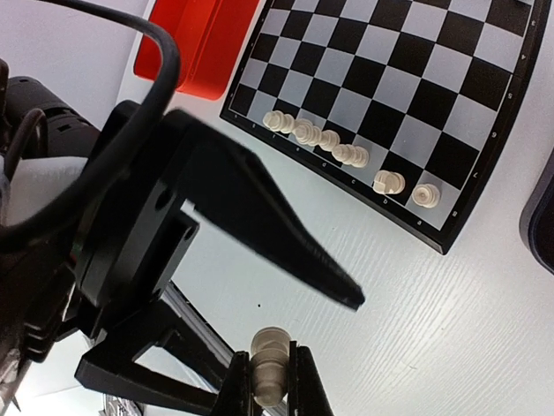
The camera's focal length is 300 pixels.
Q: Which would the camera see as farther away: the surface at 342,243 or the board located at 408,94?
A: The surface at 342,243
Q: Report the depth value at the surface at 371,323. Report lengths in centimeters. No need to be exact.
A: 25 cm
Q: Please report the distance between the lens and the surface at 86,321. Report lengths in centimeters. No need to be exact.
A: 11 cm
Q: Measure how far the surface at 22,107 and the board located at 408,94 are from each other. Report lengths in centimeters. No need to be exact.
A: 25 cm
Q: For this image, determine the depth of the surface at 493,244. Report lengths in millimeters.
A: 184 mm
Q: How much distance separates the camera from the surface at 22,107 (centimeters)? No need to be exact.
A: 10 cm
